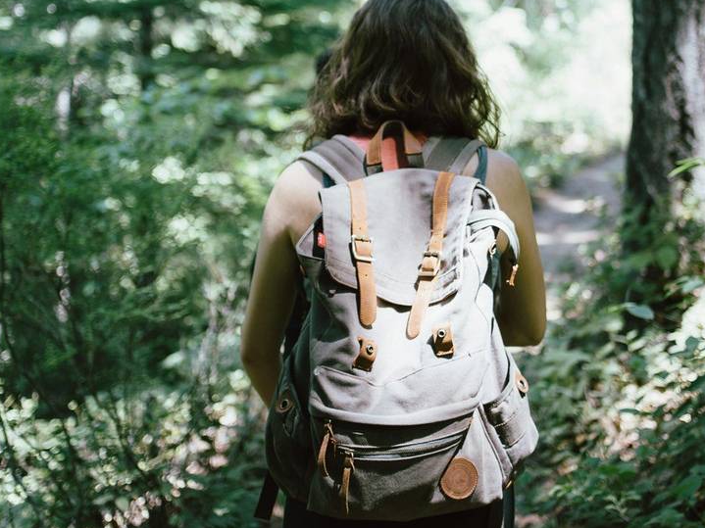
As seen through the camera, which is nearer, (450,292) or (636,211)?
(450,292)

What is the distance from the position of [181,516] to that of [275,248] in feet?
7.35

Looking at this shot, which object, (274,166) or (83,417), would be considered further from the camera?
(274,166)

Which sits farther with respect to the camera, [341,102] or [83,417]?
[83,417]

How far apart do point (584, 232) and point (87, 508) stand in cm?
638

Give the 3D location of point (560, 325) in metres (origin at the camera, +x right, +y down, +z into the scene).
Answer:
(1.44, 0.43, 5.13)

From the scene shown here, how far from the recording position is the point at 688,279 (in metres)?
3.37

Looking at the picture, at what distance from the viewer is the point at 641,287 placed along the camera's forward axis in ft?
13.9

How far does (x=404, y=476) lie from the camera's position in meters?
1.49

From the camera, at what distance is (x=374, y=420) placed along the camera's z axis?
146cm

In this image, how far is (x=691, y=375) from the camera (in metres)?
3.65

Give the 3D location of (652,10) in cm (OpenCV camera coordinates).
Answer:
(178, -151, 429)

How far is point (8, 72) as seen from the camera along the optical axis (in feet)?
14.3

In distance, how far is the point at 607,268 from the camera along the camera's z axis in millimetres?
4778

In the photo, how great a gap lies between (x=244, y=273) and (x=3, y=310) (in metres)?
1.93

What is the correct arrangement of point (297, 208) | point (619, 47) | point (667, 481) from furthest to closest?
1. point (619, 47)
2. point (667, 481)
3. point (297, 208)

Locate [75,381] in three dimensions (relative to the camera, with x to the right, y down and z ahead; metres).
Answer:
(-1.50, 0.64, 4.25)

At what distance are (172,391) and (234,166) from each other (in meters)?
2.43

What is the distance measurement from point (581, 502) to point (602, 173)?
9.20 metres

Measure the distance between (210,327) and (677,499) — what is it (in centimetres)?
269

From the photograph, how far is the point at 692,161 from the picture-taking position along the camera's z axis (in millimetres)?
2853

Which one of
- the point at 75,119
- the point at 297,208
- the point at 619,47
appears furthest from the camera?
the point at 619,47

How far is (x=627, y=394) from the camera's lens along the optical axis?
3.93 meters
